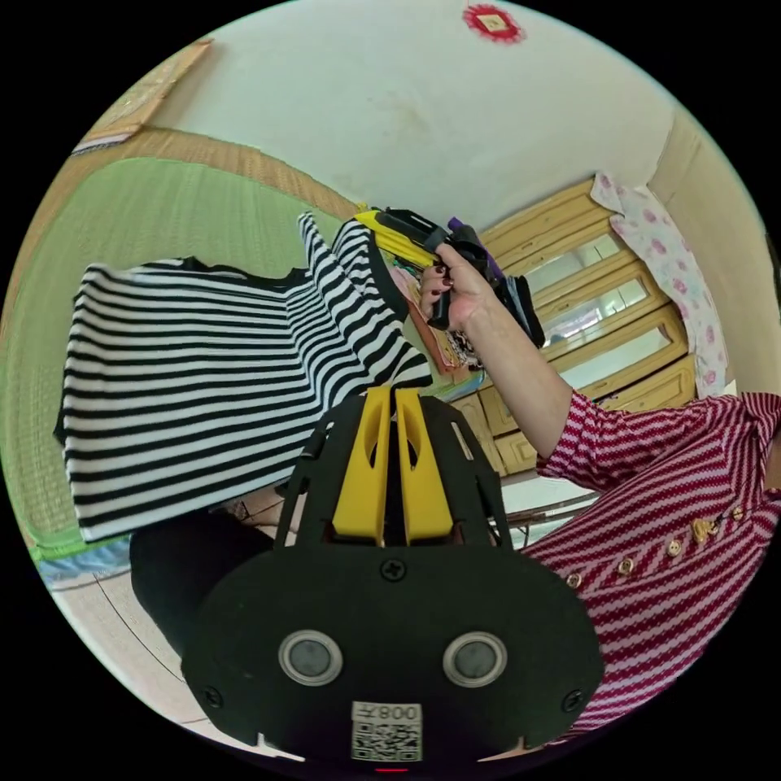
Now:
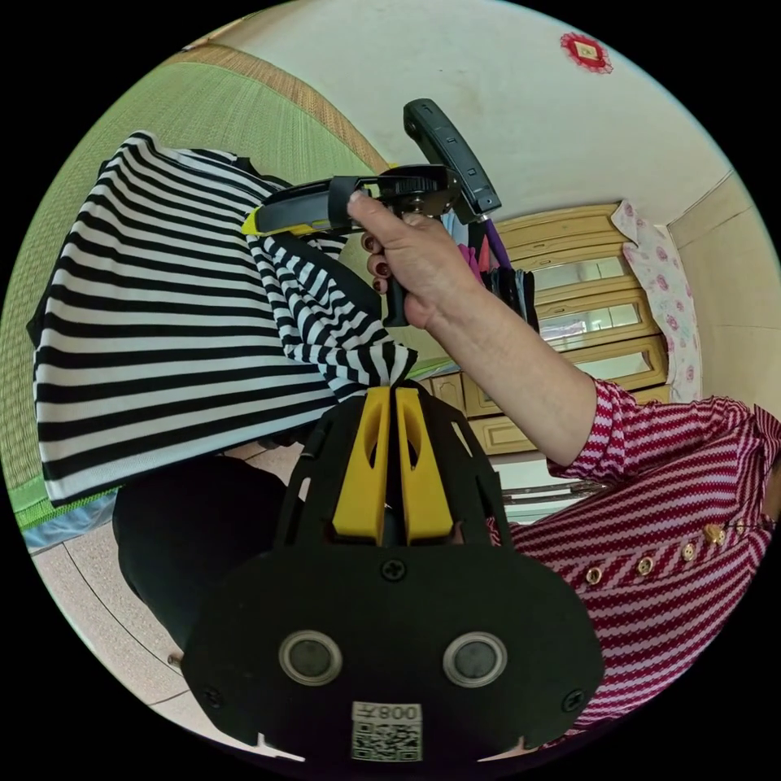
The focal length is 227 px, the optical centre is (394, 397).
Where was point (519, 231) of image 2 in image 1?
[504, 236]
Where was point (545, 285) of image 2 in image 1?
[543, 284]
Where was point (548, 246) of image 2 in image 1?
[536, 243]
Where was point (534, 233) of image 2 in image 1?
[519, 234]
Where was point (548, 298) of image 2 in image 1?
[549, 296]
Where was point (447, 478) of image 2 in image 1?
on the gripper
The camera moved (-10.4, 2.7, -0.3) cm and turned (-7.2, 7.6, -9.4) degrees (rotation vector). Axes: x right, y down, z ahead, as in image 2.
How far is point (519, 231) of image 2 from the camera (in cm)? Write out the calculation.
Match in image 1: (504, 236)
Lens distortion: too large to triangulate
Depth by eye ≈ 142.3 cm
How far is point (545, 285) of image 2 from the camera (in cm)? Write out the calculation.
Match in image 1: (543, 284)
Lens distortion: too large to triangulate
Depth by eye ≈ 148.5 cm
